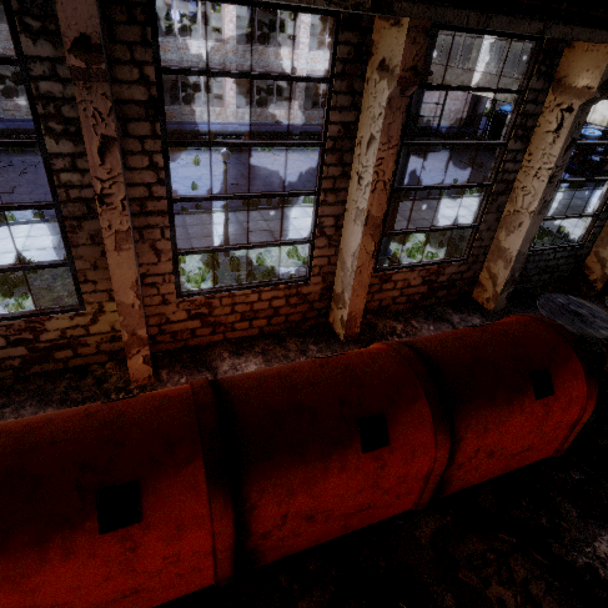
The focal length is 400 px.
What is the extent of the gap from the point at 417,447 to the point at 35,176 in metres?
19.2

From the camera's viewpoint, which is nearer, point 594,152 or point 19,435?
point 19,435

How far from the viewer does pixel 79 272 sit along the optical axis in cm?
702

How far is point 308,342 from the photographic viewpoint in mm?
9242

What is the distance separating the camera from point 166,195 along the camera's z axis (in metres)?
6.77

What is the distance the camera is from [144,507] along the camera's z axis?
173 inches

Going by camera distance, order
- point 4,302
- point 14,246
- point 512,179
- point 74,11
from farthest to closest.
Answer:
point 14,246
point 4,302
point 512,179
point 74,11

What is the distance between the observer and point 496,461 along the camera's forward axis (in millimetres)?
6580

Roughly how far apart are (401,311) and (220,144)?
6.31 meters

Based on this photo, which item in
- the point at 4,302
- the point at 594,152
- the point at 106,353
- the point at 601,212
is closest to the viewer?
the point at 106,353

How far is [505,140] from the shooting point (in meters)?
8.68

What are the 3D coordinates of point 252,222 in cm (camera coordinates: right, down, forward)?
(-198, -318, 1530)

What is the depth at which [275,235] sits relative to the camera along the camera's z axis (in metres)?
14.6

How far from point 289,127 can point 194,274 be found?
16164 millimetres

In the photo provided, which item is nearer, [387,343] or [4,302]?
[387,343]

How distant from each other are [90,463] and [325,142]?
6.06 m

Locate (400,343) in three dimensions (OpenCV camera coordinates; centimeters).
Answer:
(152, 61, 634)

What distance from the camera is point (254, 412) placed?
16.5ft

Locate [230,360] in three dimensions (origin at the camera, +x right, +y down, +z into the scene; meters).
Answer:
(-1.57, 1.17, 8.67)

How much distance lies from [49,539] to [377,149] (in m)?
6.76

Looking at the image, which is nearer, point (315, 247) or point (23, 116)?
point (315, 247)

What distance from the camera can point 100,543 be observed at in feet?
14.0

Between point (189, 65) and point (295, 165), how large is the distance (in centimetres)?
849
